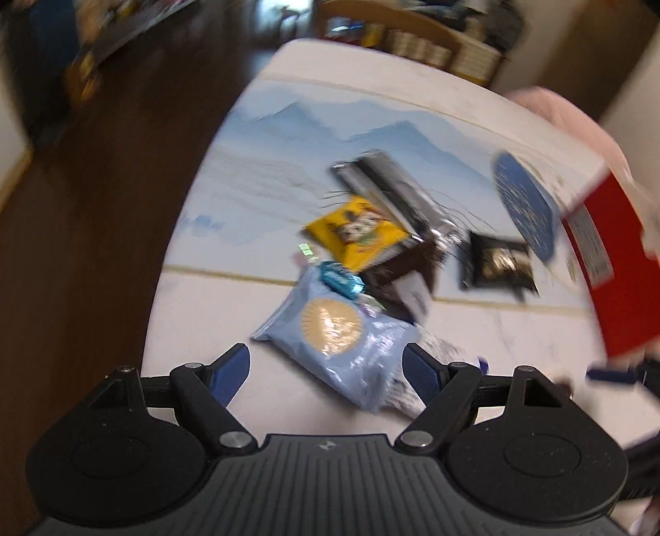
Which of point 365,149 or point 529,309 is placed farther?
point 365,149

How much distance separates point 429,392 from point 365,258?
120 mm

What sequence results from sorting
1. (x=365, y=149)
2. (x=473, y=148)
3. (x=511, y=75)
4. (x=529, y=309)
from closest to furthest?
(x=529, y=309), (x=365, y=149), (x=473, y=148), (x=511, y=75)

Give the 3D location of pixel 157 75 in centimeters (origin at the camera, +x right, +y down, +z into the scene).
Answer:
(-113.8, -134.8, 152.9)

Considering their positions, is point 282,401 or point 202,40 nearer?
point 282,401

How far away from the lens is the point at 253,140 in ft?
0.898

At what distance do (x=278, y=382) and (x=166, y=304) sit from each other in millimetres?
90

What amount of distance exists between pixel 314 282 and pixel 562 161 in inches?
21.41

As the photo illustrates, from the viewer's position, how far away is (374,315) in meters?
0.192

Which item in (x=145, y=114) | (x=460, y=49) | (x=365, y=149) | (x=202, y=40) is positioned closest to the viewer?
(x=365, y=149)

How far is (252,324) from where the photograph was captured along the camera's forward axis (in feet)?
0.632

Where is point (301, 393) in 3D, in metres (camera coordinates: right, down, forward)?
(-0.015, 0.072, 0.178)

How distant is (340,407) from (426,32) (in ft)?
3.299

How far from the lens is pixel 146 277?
0.935 metres

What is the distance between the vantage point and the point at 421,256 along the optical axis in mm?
185

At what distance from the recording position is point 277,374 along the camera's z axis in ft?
0.592

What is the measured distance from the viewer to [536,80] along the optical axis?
152.8 cm

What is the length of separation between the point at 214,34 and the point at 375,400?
118.95 inches

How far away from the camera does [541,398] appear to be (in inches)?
2.83

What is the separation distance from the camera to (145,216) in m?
1.038

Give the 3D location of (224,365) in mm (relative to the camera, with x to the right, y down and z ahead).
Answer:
(-38, 33, 107)

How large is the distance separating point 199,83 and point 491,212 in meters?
1.930

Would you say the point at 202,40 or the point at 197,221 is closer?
the point at 197,221
